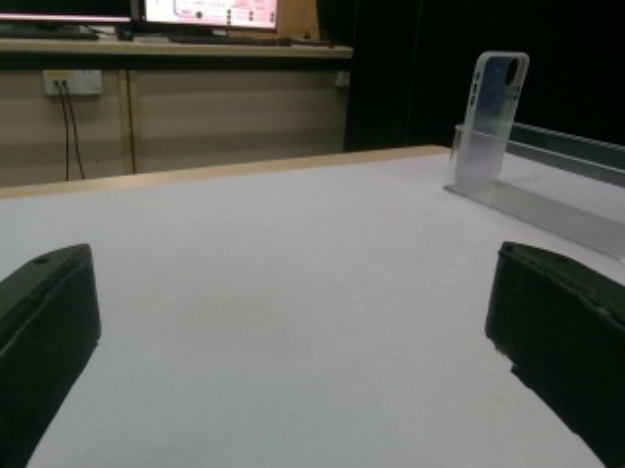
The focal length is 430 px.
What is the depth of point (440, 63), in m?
1.332
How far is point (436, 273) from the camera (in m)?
0.326
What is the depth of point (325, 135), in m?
2.002
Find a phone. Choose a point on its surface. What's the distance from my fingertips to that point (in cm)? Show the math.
Where the fingertips would meet: pixel (286, 262), depth ≈ 11.4 cm
Phone: pixel (499, 77), depth ≈ 45.7 cm
Forward = object depth − fingertip depth = 45.7 − 11.4 = 34.3 cm
Right of the fingertips ≈ 26.0 cm
Down from the fingertips ≈ -17.9 cm
Straight-line distance = √(forward² + right² + down²) = √(34.3² + 26.0² + (-17.9)²) = 46.6 cm
